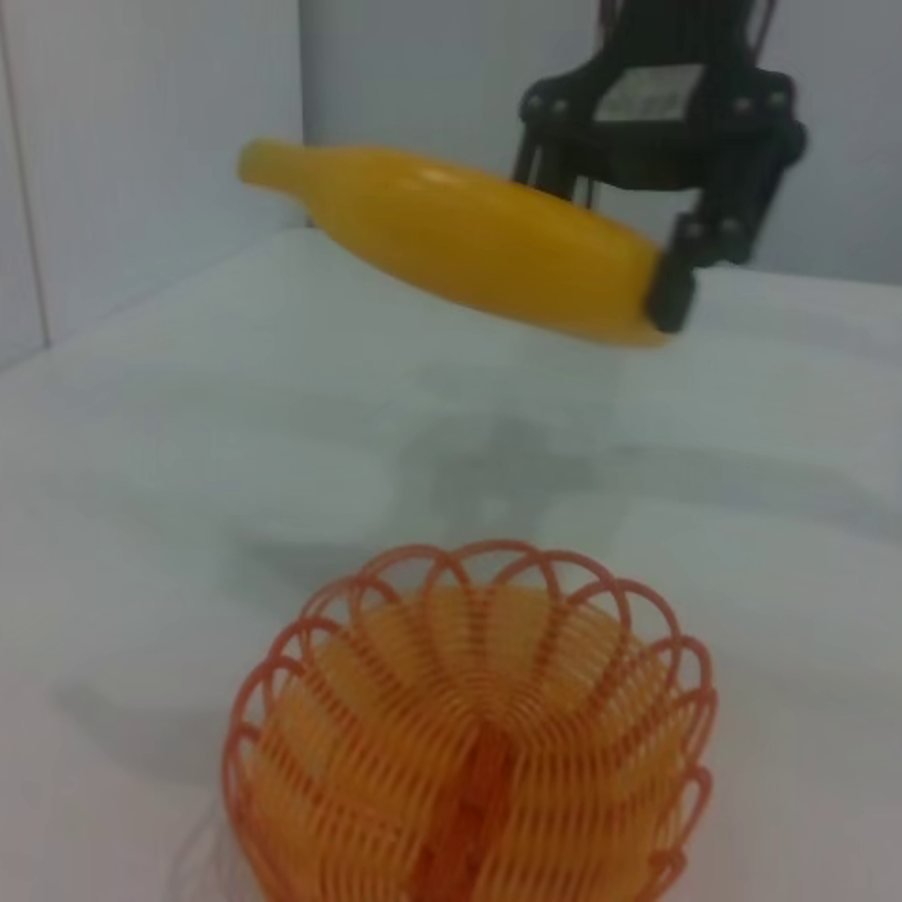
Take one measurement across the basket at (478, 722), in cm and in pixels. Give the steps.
Real size: about 13.0 cm
Edge pixels: (232, 721), (711, 721)
Size in pixels = 711 - 232 = 479 px
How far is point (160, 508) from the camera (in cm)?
52.0
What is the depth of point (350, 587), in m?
0.371
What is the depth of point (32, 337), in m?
0.695
